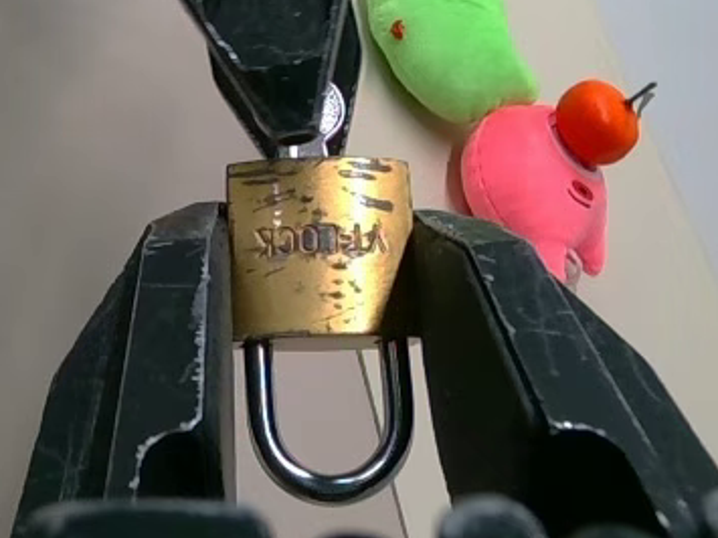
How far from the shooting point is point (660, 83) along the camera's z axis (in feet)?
2.02

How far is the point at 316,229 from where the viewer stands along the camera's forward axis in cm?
9.9

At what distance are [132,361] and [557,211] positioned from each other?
0.35 meters

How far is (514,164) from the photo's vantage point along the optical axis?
394 millimetres

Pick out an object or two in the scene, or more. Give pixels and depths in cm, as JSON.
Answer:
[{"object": "brass padlock", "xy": [318, 245], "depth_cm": 9.9}]

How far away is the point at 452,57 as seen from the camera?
15.44 inches

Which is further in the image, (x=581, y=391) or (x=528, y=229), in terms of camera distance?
(x=528, y=229)

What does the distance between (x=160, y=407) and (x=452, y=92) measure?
353 millimetres

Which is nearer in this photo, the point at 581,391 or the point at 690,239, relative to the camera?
the point at 581,391

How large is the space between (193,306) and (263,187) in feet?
0.10

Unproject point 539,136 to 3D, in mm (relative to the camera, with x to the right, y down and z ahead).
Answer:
(88, -66, 402)

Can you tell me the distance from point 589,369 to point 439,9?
1.150 ft

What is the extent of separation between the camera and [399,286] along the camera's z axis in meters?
0.10

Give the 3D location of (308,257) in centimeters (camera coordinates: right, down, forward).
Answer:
(-0.6, -0.1, 9.8)

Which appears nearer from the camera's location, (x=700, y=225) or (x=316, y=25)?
(x=316, y=25)

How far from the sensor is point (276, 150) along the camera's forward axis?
102mm

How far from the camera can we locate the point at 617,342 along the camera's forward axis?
0.07 meters

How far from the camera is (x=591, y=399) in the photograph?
68 mm
